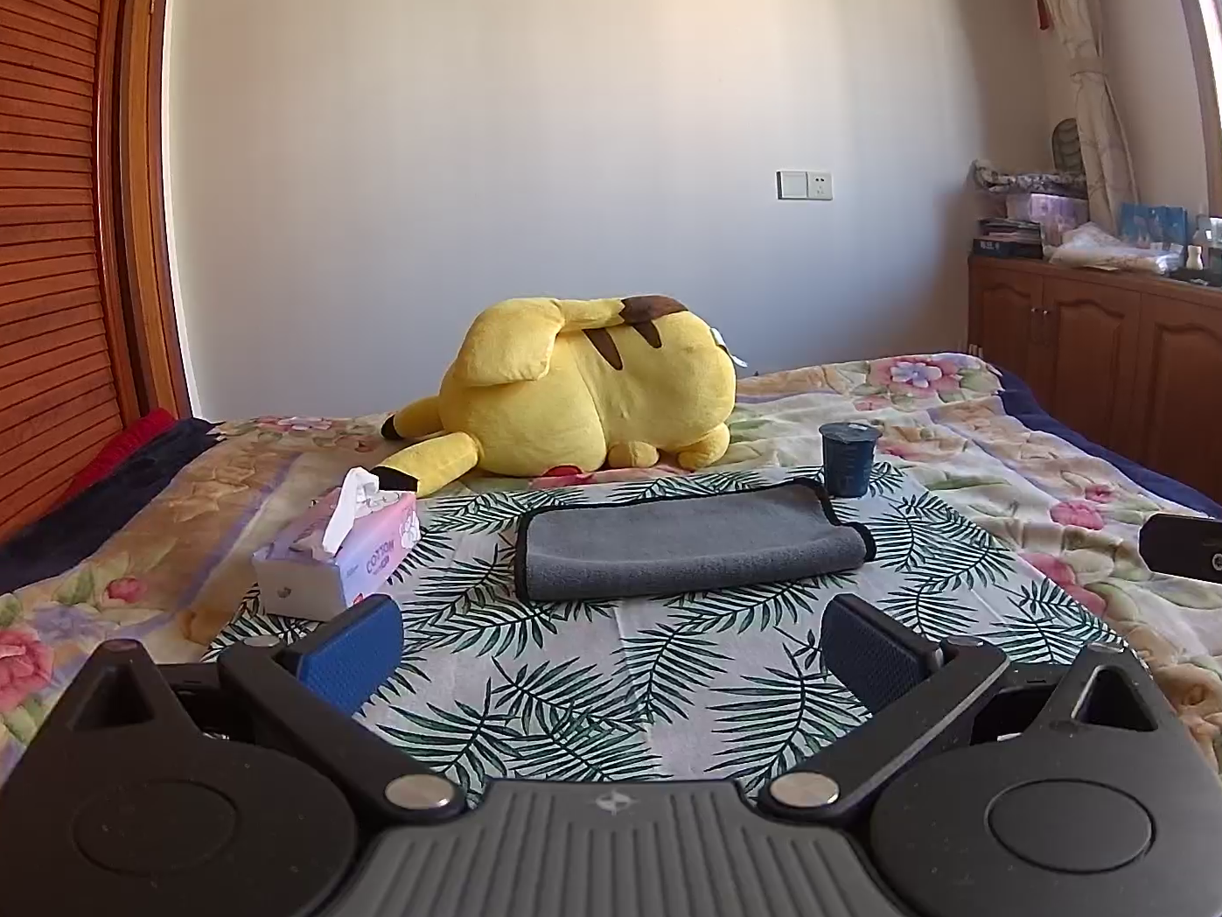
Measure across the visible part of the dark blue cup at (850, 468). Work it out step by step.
Physical size ≈ 7.8 cm
Opposite edges: (850, 423), (850, 497)
Size in pixels = 497 - 423 = 74 px
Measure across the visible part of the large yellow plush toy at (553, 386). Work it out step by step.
Physical size ≈ 21.4 cm
Opposite edges: (545, 298), (561, 466)
Size in pixels = √((561 - 545)² + (466 - 298)²) = 169 px
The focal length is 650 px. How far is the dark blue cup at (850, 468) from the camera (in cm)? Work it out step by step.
Depth = focal length × physical size / size in pixels = 650 × 7.8 / 74 = 68.5 cm
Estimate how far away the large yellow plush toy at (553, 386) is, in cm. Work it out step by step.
Depth = focal length × physical size / size in pixels = 650 × 21.4 / 169 = 82.3 cm
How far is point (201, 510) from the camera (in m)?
0.642
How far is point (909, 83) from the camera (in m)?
1.629
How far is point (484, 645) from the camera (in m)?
0.427
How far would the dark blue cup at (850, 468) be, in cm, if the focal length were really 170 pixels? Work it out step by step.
Depth = focal length × physical size / size in pixels = 170 × 7.8 / 74 = 17.9 cm
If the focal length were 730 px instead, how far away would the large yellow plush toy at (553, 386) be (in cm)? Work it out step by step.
Depth = focal length × physical size / size in pixels = 730 × 21.4 / 169 = 92.4 cm
